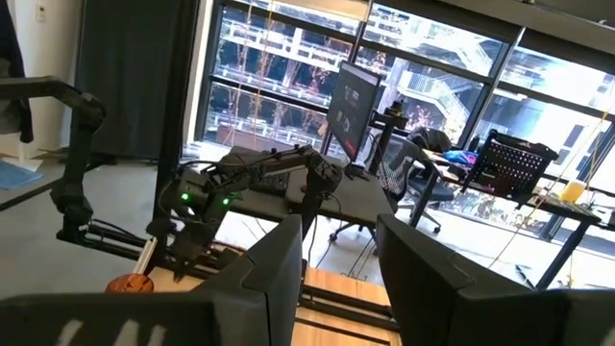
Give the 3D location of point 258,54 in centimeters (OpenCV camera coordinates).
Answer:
(-64.9, -139.9, 365.6)

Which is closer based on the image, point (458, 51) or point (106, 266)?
point (106, 266)

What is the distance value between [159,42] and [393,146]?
2.54 meters

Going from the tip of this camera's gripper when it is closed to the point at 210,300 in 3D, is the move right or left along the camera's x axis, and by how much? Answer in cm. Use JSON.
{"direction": "left", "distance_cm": 2.2}

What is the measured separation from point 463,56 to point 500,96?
2.139ft

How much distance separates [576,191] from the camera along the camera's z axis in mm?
2601

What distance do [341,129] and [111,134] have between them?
8.626 ft

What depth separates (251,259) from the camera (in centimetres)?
7.1

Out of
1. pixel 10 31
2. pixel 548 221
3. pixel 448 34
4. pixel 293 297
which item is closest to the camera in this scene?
pixel 293 297

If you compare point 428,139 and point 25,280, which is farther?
point 428,139

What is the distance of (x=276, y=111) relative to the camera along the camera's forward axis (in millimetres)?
3818

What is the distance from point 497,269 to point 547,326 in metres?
3.89

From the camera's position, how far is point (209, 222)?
0.60m

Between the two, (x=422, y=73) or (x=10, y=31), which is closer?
(x=10, y=31)

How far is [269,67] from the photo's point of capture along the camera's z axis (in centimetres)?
368.5

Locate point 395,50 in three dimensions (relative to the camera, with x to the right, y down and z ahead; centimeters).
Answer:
(95.3, -142.8, 361.0)

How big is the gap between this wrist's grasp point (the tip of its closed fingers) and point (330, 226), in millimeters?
3010

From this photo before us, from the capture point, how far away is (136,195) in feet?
8.72

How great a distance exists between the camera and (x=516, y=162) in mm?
2251

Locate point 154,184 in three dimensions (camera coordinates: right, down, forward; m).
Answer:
(-1.500, 0.108, 2.897)

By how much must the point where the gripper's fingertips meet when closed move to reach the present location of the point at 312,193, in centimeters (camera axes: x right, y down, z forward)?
(-1.3, 3.6, 69.0)

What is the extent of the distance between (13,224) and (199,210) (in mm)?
2264

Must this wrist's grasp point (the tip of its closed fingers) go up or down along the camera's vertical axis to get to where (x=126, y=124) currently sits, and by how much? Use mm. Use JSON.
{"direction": "up", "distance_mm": 483}

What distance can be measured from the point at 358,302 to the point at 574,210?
94.61 inches

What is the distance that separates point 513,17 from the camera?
3.36m

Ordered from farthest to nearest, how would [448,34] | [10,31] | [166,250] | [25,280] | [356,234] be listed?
[448,34] > [356,234] > [10,31] > [25,280] > [166,250]

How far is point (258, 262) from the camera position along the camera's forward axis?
6.9 cm
